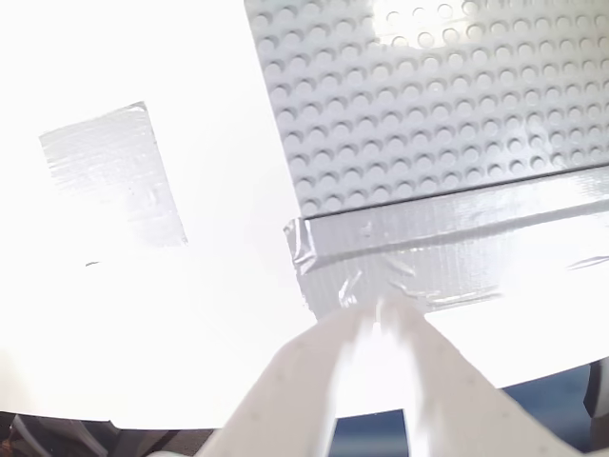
Operator: Is the separation between the point at column 271, row 117 and the camera under 9.8 centimetres?
(A) No
(B) Yes
Robot: A
Operator: Which is nearest the camera out of the point at column 584, row 263 and the point at column 113, row 354?
(A) the point at column 584, row 263
(B) the point at column 113, row 354
Robot: A
Operator: Calculate the distance from the point at column 113, row 354 to the point at column 317, row 131.
(A) 15 centimetres
(B) 23 centimetres
(C) 10 centimetres
Robot: A
Operator: Estimate the distance between the camera and the point at column 317, row 131.
(A) 17 centimetres
(B) 4 centimetres
(C) 8 centimetres
(D) 2 centimetres
Robot: A
Operator: So which is further, the point at column 513, row 294 or the point at column 138, row 29?
(A) the point at column 138, row 29
(B) the point at column 513, row 294
Robot: B
Operator: what depth is the point at column 281, row 134 at
(A) 9 centimetres
(B) 18 centimetres
(C) 33 centimetres
(D) 5 centimetres
Robot: B
